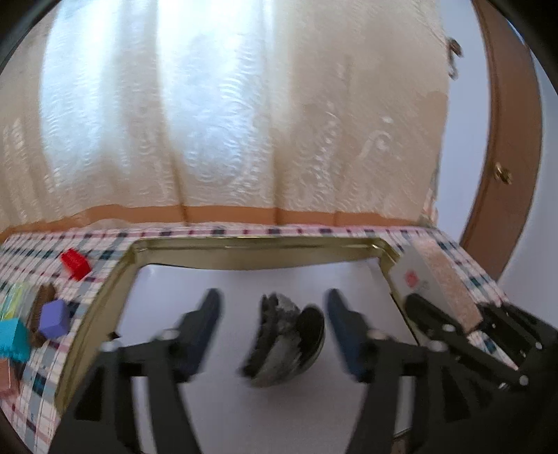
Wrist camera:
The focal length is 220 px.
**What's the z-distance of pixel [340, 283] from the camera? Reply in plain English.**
0.220 m or so.

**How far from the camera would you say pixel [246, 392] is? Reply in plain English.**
0.123 m.

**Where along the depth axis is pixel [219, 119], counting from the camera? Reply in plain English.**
Roughly 0.240 m.

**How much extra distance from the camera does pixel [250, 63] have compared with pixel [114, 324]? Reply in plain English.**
Just about 0.053 m.

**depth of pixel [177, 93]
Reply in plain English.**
Close to 0.218 m.

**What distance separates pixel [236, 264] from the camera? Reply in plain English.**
Approximately 0.229 m.

